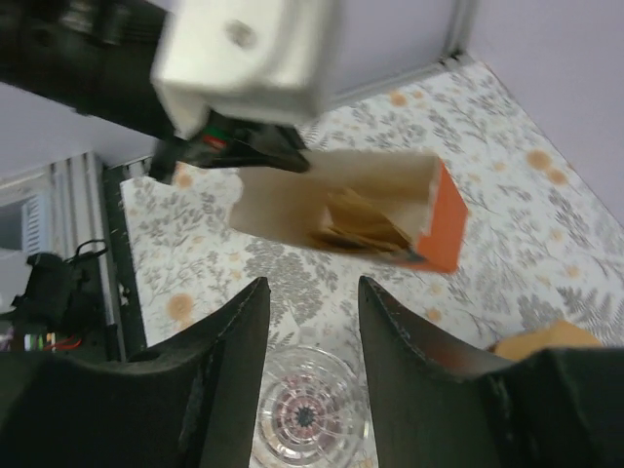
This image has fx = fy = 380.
Given the box at (341, 205) and point (79, 118), return the one farther from the camera.
=> point (79, 118)
